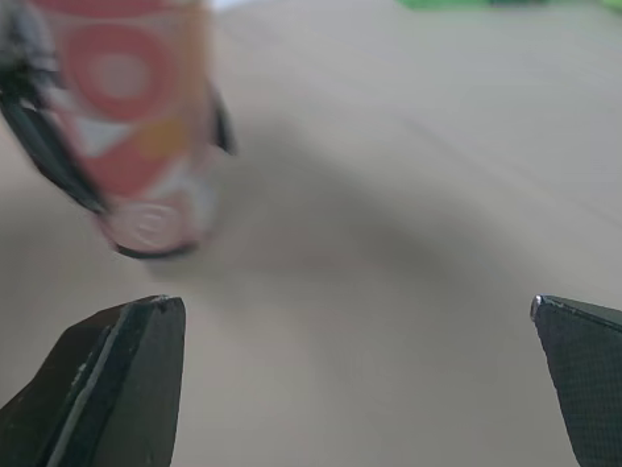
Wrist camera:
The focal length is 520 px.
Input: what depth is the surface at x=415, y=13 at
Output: 54.1 cm
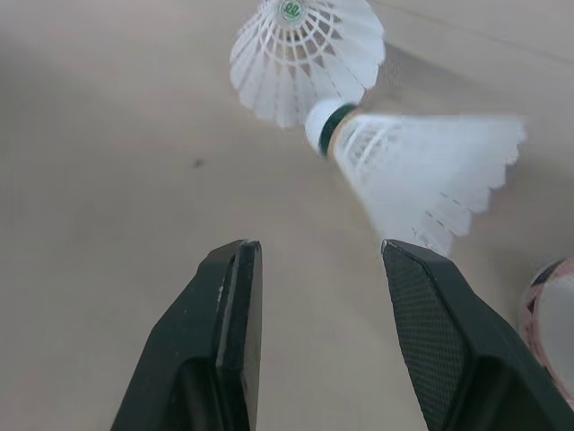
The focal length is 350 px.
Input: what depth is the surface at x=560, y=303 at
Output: 12.5 cm
